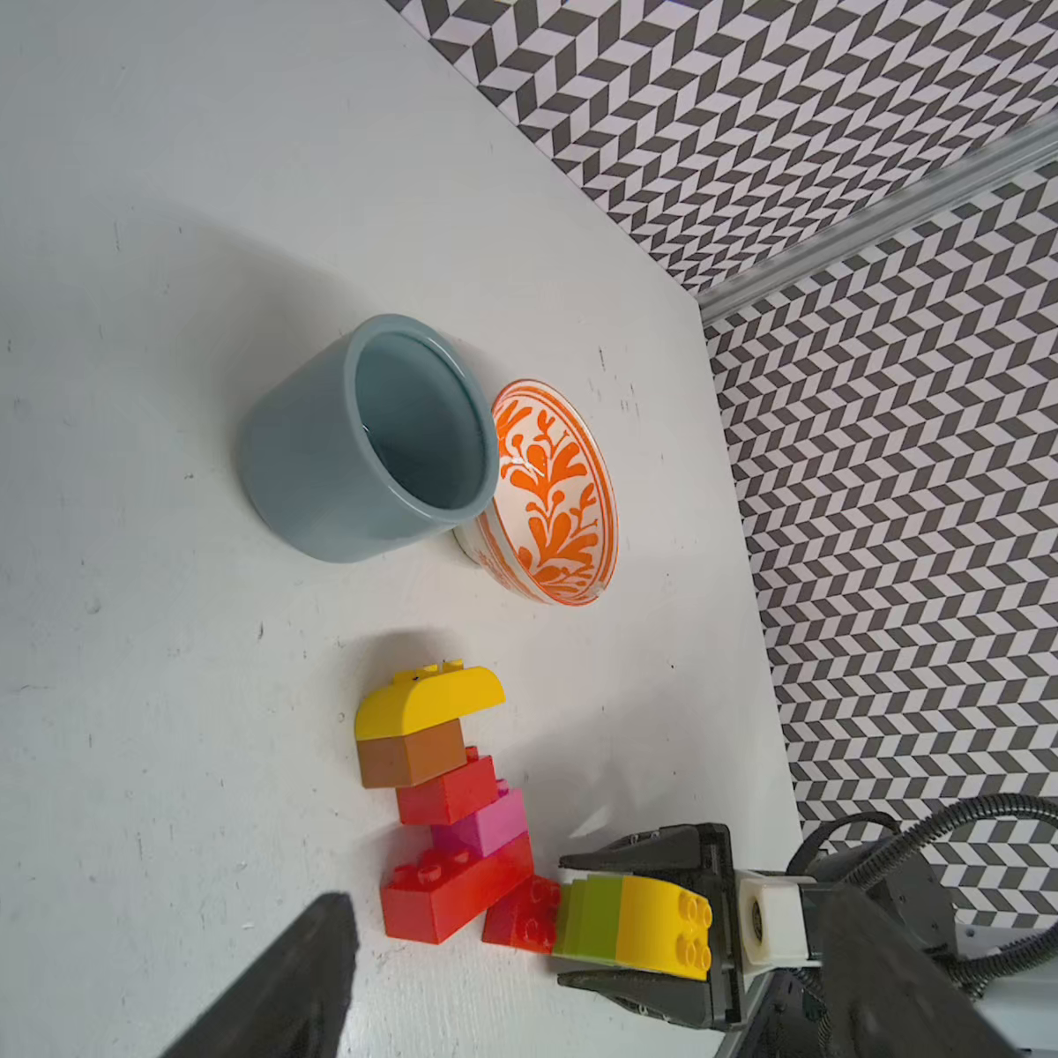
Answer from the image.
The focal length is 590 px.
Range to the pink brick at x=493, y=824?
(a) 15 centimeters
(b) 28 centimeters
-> (b) 28 centimeters
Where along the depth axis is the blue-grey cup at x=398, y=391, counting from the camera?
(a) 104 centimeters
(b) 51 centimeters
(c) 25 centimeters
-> (c) 25 centimeters
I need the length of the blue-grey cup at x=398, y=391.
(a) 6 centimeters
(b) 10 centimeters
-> (b) 10 centimeters
